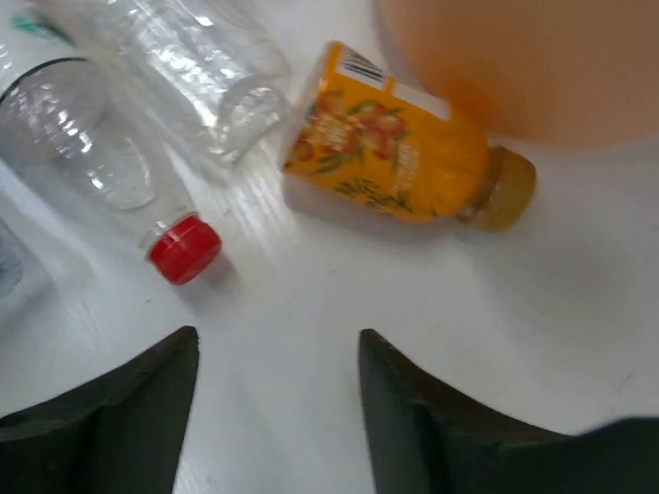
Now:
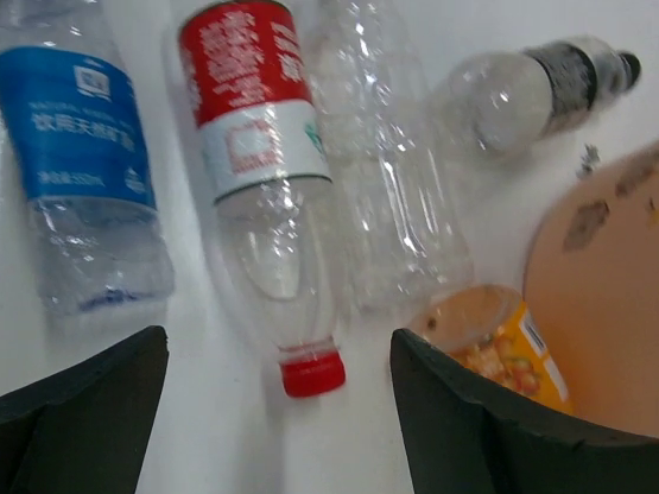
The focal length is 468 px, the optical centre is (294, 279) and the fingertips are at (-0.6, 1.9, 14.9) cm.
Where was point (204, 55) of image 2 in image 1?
out of view
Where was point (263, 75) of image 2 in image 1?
out of view
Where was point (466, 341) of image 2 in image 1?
[298, 125]
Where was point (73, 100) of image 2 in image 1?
out of view
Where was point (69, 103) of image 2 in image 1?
out of view
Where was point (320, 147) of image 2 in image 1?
[46, 34]
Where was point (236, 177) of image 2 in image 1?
out of view
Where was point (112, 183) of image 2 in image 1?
out of view
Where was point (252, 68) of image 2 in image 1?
out of view
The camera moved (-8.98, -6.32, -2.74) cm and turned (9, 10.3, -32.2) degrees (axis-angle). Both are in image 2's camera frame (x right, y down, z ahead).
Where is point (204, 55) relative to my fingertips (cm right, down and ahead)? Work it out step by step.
In image 1: out of view, so can't triangulate
Depth by eye ≈ 21.8 cm
Right of the camera = (x − centre x) × depth ÷ focal length = (204 − 294) × 21.8 ÷ 468 = -4.2 cm
Down from the camera = (y − centre y) × depth ÷ focal length = (55 − 279) × 21.8 ÷ 468 = -10.4 cm
From the fingertips = (right, down, depth) − fingertips = (-4.2, -10.4, 21.8) − (-0.6, 1.9, 14.9) = (-3.6, -12.3, 6.9) cm
Would closing now pinch that exact spot? no
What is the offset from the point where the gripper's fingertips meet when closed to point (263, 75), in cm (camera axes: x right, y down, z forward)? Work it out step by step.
In image 1: out of view, so can't triangulate
Depth by eye ≈ 21.5 cm
Right of the camera = (x − centre x) × depth ÷ focal length = (263 − 294) × 21.5 ÷ 468 = -1.4 cm
Down from the camera = (y − centre y) × depth ÷ focal length = (75 − 279) × 21.5 ÷ 468 = -9.4 cm
From the fingertips = (right, down, depth) − fingertips = (-1.4, -9.4, 21.5) − (-0.6, 1.9, 14.9) = (-0.8, -11.3, 6.6) cm
Would closing now pinch that exact spot? no
